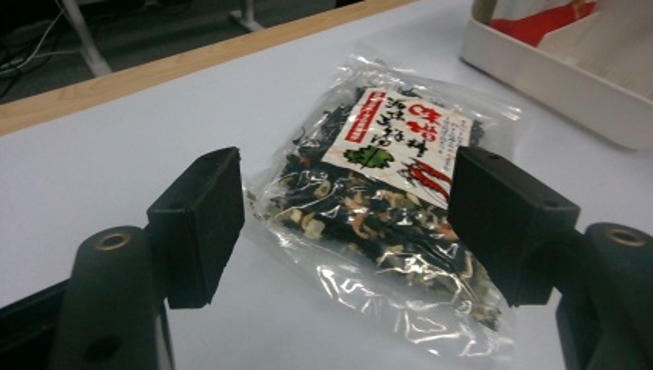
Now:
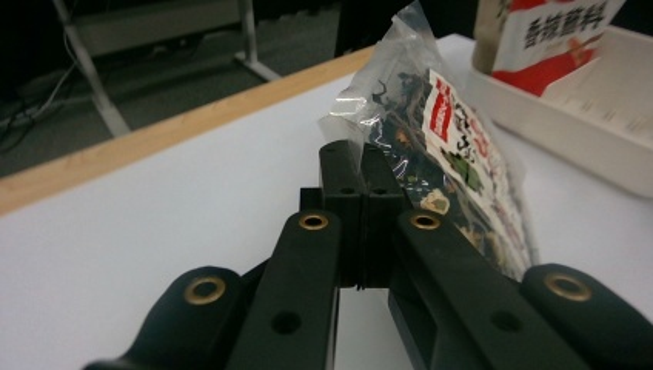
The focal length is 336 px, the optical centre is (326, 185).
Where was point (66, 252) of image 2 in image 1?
[64, 172]
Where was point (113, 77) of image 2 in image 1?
[102, 30]
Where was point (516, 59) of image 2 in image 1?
[516, 7]
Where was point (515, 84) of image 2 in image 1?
[512, 34]
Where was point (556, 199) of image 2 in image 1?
[543, 147]
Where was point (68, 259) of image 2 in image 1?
[66, 179]
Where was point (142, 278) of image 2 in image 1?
[139, 198]
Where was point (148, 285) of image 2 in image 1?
[146, 205]
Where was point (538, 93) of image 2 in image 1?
[535, 43]
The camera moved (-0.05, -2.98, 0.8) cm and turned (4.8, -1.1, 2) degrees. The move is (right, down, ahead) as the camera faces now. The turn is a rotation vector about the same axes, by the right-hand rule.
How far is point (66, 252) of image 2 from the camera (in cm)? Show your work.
Match in image 1: (64, 172)
Lens distortion: small
Without the rotation = (64, 172) rotated by (-4.8, 1.1, -2) degrees = (74, 209)
Parallax in y = 209 - 252 = -43 px
Pixels from centre = 209 - 185 = 24 px
Depth = (focal length × move down - pixels from centre × move ahead) / parallax = (336 × (-2.98) - 24 × 0.8) / (-43) = (-1001.28 - 19.2) / (-43) = -1020.48 / (-43) = 23.7 cm
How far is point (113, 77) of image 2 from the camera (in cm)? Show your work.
Match in image 1: (102, 30)
Lens distortion: small
Without the rotation = (102, 30) rotated by (-4.8, 1.1, -2) degrees = (114, 72)
Parallax in y = 72 - 77 = -5 px, too small to triangulate
Depth ≈ 171.0 cm
